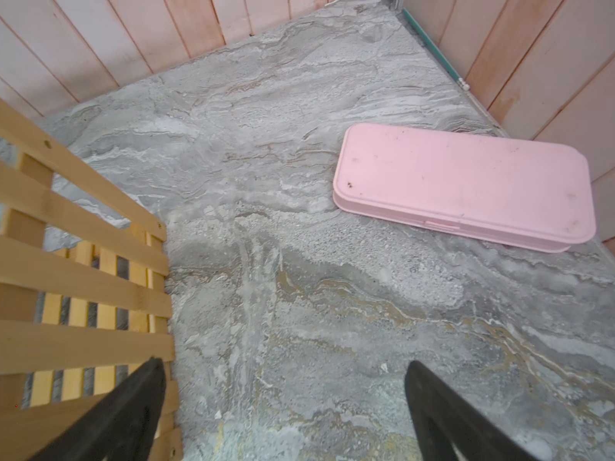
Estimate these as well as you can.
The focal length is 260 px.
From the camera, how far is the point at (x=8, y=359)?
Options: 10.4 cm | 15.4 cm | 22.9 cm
10.4 cm
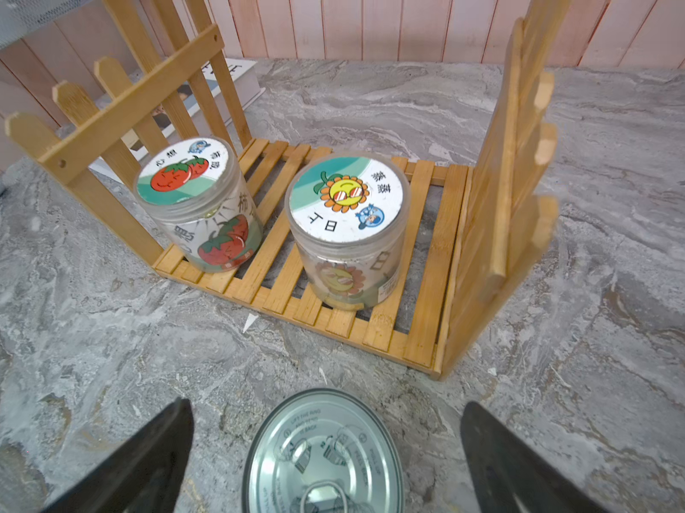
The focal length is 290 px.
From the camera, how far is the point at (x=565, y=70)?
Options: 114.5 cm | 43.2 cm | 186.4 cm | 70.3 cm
43.2 cm
